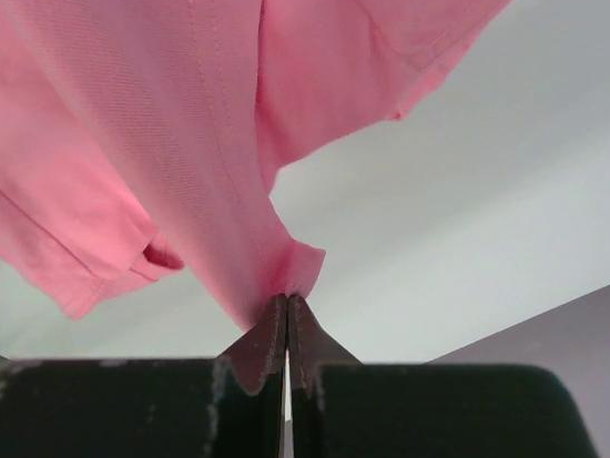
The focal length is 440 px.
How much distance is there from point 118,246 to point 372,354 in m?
0.213

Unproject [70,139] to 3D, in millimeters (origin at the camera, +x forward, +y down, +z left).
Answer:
(213, -45, 118)

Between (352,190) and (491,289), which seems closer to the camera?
(352,190)

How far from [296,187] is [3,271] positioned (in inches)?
7.59

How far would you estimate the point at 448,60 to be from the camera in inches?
7.74

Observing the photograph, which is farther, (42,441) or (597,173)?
(597,173)

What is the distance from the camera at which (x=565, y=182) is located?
0.258 meters

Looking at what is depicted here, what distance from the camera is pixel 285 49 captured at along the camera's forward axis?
7.14 inches

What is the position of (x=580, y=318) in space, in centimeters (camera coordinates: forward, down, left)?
(35.2, 7.2, -22.2)

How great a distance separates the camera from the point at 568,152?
24.4cm

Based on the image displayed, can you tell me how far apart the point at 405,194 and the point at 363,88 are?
79 millimetres

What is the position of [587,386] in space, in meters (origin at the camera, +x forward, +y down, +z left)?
(0.326, 0.118, -0.211)

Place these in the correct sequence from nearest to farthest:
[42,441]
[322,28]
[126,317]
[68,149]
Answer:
[42,441] < [322,28] < [68,149] < [126,317]

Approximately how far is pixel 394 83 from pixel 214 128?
3.16 inches

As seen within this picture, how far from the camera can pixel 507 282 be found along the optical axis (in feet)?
1.014

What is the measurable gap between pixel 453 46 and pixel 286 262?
4.74 inches

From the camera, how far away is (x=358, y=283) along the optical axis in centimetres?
29.3

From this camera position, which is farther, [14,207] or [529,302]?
[529,302]

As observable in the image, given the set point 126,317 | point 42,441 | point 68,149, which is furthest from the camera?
point 126,317

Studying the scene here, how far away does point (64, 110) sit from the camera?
0.204m

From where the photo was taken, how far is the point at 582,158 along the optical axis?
24.8 cm

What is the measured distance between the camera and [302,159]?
0.229 meters

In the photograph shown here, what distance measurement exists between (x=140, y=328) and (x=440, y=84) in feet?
0.816
